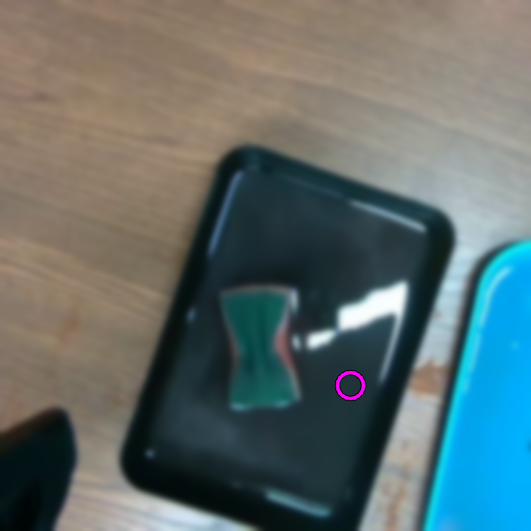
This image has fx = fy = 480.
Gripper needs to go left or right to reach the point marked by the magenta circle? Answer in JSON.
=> {"result": "right"}
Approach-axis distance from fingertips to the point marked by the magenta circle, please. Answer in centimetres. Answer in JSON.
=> {"result_cm": 23.9}
